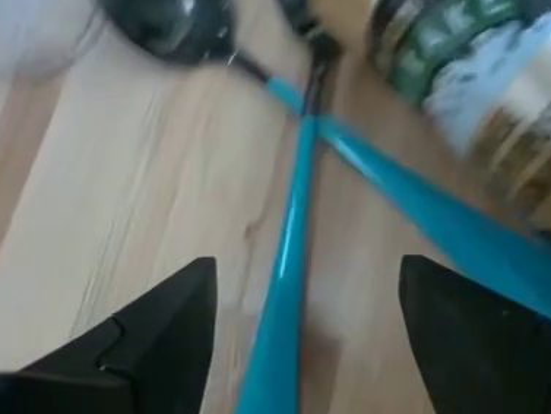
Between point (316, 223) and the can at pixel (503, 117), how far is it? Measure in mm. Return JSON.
{"result_mm": 67}

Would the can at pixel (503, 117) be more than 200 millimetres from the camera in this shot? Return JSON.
{"result": false}

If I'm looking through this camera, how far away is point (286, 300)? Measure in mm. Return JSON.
{"result_mm": 137}

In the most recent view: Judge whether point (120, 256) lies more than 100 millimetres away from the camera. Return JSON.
{"result": true}

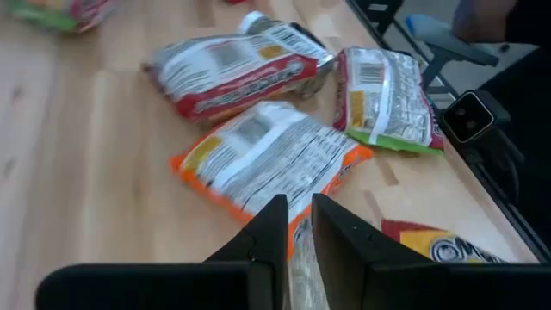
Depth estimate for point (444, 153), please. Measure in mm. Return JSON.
{"result_mm": 306}

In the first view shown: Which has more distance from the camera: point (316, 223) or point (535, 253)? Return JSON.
{"result": "point (316, 223)"}

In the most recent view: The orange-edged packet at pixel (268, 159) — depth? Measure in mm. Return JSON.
{"result_mm": 212}

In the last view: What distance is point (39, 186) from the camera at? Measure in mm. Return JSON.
{"result_mm": 198}

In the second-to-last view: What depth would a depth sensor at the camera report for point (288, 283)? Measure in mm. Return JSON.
{"result_mm": 139}

